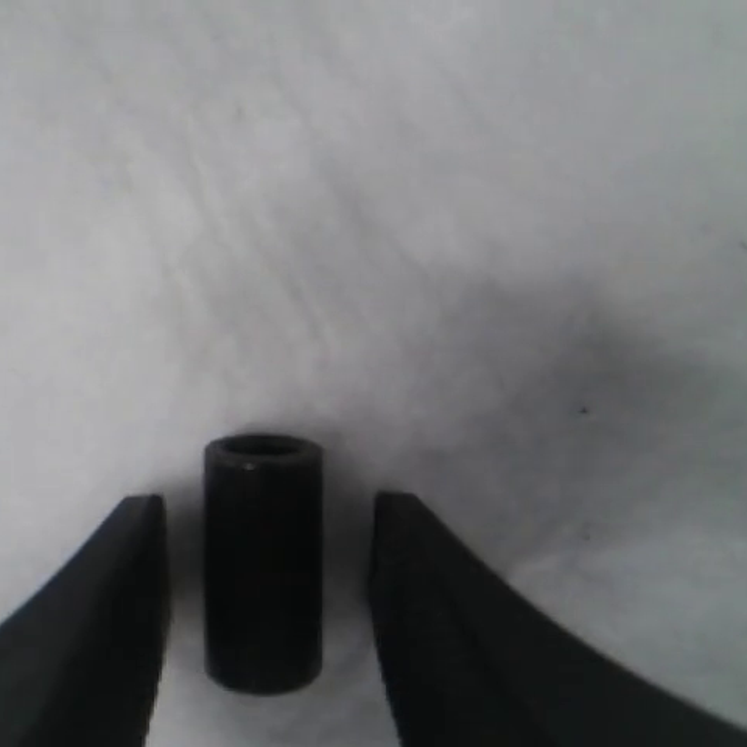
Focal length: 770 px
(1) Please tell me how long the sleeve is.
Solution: About 38 mm.
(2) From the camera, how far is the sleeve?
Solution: About 110 mm.
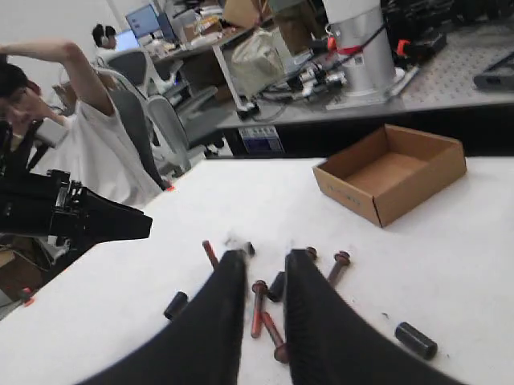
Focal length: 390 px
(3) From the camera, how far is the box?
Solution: About 612 mm.
